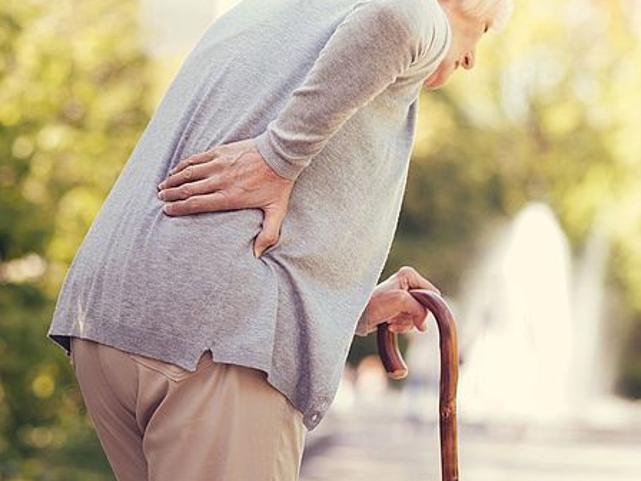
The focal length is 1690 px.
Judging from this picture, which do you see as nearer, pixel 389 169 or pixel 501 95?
pixel 389 169

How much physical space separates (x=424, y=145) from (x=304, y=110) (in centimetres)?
3361

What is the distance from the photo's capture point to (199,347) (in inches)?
77.4

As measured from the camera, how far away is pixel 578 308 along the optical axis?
1403 inches

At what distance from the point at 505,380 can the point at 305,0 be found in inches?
1046

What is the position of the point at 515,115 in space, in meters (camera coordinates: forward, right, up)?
(38.83, 4.50, 2.89)

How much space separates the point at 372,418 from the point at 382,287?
76.4 ft

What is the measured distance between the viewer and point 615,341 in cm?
3589

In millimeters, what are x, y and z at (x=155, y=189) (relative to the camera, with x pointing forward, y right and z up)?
(2081, -202, 62)

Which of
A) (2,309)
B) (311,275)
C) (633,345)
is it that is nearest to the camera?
(311,275)

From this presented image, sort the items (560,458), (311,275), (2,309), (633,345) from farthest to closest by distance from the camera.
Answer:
1. (633,345)
2. (560,458)
3. (2,309)
4. (311,275)

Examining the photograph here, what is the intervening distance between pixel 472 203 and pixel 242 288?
115ft

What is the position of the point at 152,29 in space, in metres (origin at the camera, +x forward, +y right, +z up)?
(19.76, -1.96, 2.46)

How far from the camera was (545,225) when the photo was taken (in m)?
32.6

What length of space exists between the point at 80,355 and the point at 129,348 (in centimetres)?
11

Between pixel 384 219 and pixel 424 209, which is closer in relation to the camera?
pixel 384 219

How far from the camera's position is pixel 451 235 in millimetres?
36881

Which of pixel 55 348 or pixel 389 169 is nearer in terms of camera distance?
pixel 389 169

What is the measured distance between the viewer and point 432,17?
203 centimetres

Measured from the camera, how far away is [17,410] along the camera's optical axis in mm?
9587

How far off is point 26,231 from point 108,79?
8718 millimetres

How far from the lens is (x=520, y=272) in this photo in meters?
31.2

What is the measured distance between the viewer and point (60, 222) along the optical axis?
1162 centimetres
